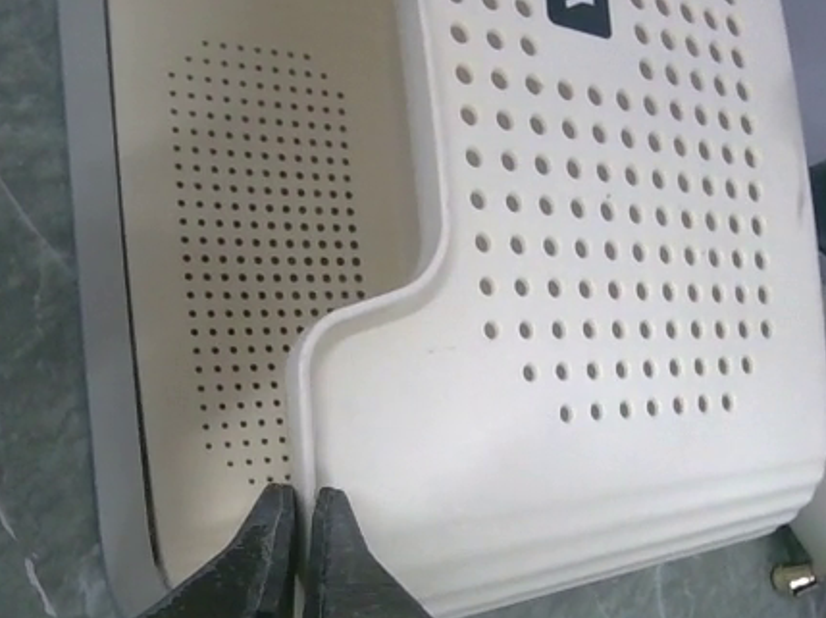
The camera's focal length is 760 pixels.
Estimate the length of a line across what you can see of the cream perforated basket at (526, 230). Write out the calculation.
Real size ≈ 27.5 cm
Edges: (131, 294), (813, 242)
Size in the image = √((813 − 131)² + (294 − 242)²) = 684 px
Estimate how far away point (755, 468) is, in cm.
21.6
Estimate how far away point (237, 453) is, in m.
0.368
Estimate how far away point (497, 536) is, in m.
0.171
